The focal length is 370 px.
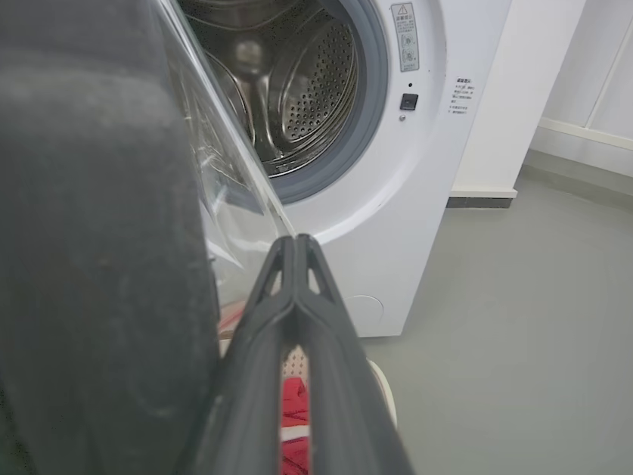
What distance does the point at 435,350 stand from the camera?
76.7 cm

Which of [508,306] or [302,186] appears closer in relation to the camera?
[302,186]

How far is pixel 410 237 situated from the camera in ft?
2.054

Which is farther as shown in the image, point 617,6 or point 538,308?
point 617,6

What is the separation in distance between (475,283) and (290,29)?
0.745m

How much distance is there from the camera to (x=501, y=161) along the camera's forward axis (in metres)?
1.284

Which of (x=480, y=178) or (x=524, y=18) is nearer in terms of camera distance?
(x=524, y=18)

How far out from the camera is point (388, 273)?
2.188 feet

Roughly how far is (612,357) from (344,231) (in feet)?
2.227

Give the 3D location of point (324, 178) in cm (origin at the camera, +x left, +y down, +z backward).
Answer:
(-1.1, -9.0, -55.9)

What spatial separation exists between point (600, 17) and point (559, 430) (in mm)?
1653

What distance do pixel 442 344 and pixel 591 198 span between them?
3.873ft

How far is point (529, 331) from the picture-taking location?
2.756 feet

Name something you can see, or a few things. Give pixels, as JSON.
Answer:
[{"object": "black door", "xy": [11, 228]}]

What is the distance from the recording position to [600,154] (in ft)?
5.521

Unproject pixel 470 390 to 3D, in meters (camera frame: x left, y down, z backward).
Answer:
(-0.282, 0.282, -0.698)

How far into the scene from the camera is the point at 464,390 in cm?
69.6

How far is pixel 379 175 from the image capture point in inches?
22.37
